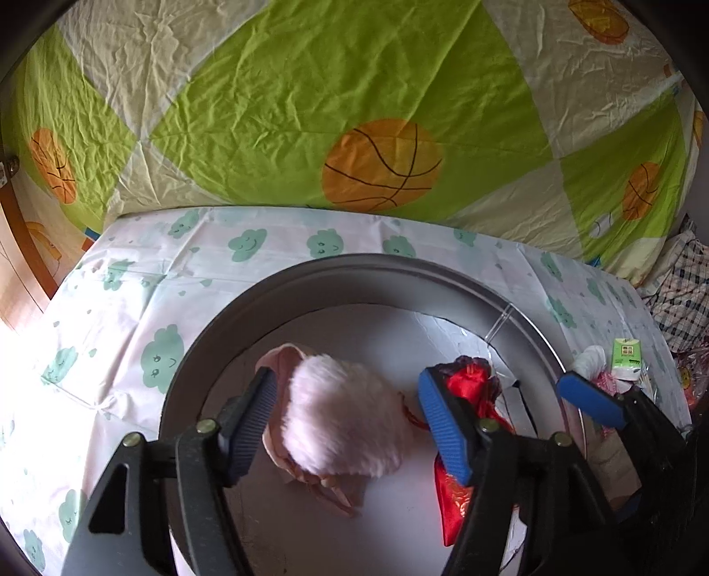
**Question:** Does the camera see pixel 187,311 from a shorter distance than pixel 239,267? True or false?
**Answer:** true

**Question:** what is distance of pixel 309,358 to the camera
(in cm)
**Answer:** 16.0 centimeters

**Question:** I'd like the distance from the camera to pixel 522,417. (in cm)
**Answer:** 18.4 centimeters

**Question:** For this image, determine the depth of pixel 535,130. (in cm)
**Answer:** 23.1 centimeters

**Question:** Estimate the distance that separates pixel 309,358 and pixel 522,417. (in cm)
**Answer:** 18.8 centimeters

